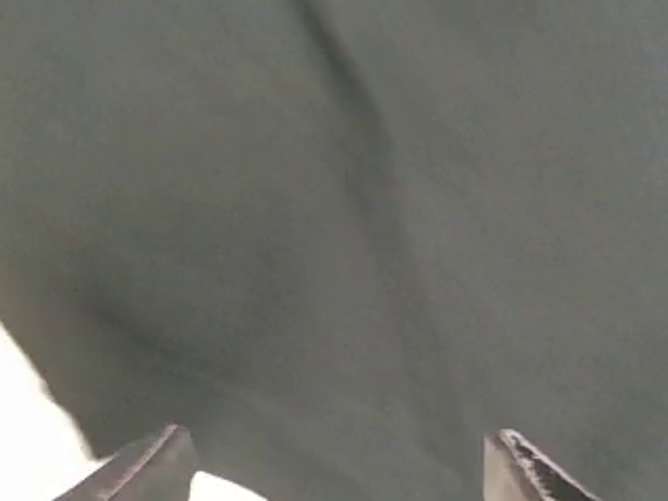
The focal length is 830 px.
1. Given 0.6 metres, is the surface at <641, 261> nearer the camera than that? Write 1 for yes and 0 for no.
1
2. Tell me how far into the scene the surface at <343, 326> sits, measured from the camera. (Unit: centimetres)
24.6 centimetres.
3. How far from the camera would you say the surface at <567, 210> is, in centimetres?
24.6 centimetres.
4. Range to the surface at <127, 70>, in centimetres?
22.4 centimetres.
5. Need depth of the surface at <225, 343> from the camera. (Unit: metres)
0.243 metres.
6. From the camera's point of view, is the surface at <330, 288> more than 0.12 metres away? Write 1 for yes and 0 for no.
1
